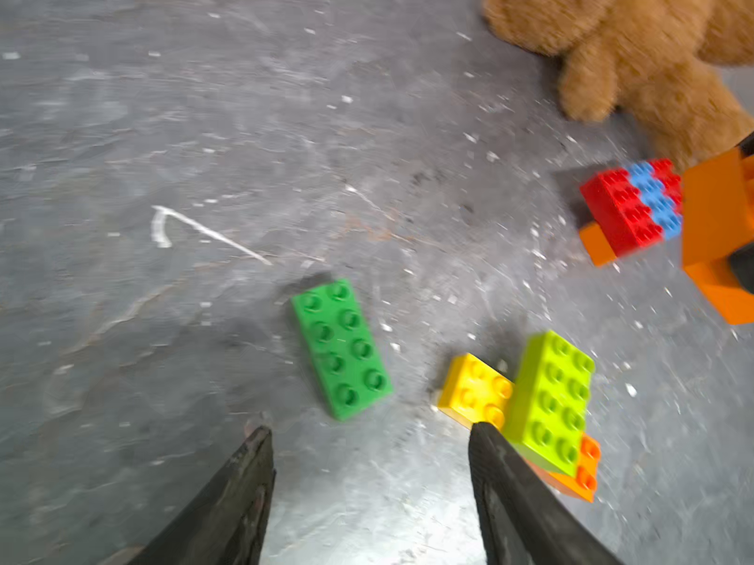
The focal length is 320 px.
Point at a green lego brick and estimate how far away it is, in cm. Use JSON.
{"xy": [348, 367], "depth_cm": 16.3}
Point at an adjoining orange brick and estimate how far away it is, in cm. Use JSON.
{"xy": [477, 391], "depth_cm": 17.9}
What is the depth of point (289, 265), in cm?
19.3
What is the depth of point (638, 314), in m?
0.267
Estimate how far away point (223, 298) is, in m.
0.175
